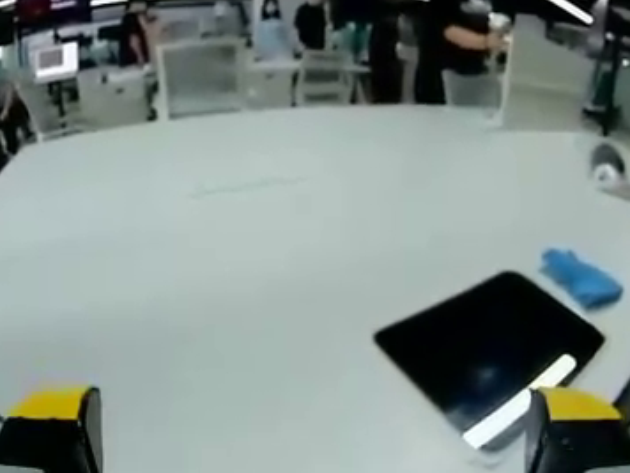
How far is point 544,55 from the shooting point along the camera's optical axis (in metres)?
1.097

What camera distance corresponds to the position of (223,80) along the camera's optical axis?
1778 mm

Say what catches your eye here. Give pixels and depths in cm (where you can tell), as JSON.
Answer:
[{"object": "large white table", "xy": [230, 254], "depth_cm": 44.3}, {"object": "crumpled blue cleaning cloth", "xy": [579, 277], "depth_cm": 38.8}, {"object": "dark rectangular mirror", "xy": [491, 344]}]

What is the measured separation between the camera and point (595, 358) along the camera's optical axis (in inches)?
11.46

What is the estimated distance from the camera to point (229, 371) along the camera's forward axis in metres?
0.290

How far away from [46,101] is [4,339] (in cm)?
234.8

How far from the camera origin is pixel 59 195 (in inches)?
22.61

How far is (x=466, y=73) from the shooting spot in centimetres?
153.6

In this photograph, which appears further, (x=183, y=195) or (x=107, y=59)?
(x=107, y=59)

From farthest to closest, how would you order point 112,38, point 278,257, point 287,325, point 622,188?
point 112,38, point 622,188, point 278,257, point 287,325

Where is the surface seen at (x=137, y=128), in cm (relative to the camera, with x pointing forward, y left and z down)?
(98.4, 52.1, -31.5)

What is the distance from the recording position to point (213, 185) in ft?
2.040

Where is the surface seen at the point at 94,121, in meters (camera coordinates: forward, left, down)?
(2.463, 1.709, -0.886)

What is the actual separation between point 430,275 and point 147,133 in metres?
0.850

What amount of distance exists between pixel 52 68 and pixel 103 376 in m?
2.950

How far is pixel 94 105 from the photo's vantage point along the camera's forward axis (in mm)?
2409

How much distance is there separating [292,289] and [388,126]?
816 millimetres

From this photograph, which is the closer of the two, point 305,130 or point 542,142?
point 305,130
